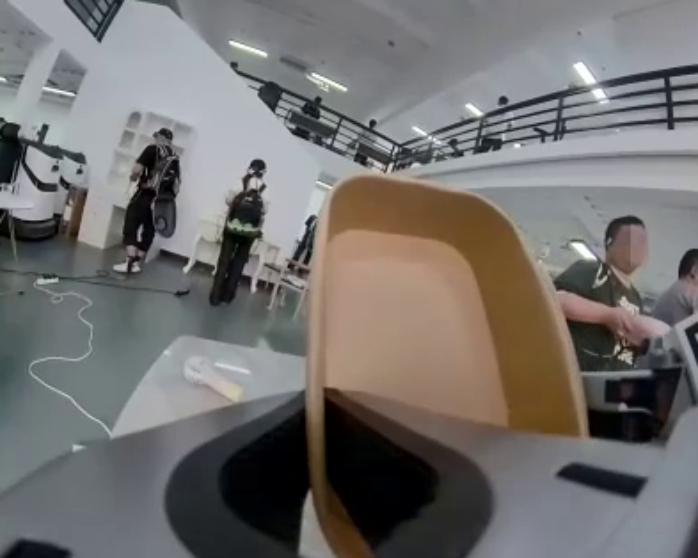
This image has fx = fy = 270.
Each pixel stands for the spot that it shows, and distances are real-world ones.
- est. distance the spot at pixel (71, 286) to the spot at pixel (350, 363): 2.69 meters
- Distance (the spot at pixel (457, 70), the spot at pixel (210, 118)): 4.68 meters
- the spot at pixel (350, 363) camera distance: 0.14 meters
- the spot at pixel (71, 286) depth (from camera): 1.56 meters
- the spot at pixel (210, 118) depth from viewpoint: 3.02 meters
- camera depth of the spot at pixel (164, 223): 2.37 meters
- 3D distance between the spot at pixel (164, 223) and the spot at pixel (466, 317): 3.04 meters
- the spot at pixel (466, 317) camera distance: 0.17 meters
